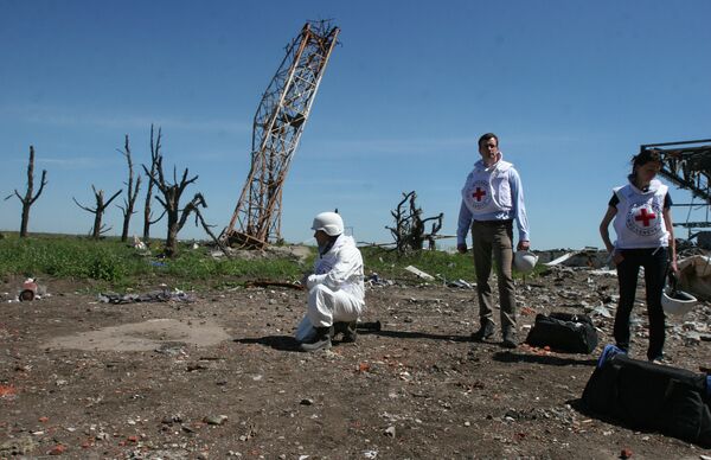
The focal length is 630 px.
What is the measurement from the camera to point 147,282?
1077cm

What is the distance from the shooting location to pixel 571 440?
144 inches

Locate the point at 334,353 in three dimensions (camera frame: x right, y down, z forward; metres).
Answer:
(-0.18, 1.07, 5.45)

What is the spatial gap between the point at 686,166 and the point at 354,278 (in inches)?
490

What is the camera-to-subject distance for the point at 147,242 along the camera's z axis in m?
24.2

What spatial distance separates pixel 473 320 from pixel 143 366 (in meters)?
4.22

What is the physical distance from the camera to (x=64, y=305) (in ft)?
26.4

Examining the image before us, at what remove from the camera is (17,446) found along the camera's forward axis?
327 centimetres

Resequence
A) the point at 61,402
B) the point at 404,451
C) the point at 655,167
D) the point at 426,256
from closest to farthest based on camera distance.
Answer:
1. the point at 404,451
2. the point at 61,402
3. the point at 655,167
4. the point at 426,256

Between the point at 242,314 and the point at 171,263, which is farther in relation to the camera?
the point at 171,263

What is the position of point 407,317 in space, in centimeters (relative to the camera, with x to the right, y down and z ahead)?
(65, 109, 794)

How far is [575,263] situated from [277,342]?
16.8m

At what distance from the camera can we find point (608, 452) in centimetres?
350

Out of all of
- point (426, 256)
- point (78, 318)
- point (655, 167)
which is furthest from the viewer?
point (426, 256)

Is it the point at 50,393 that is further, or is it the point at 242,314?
the point at 242,314

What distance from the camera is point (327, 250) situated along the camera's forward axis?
18.2 ft

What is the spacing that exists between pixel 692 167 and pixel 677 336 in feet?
31.5

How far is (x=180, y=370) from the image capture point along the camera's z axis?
4.84 m

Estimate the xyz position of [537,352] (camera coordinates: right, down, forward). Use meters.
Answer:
(1.62, 1.09, 5.62)

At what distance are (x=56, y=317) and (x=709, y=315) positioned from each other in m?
8.61

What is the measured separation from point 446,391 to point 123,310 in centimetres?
477

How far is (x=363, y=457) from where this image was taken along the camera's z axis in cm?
332
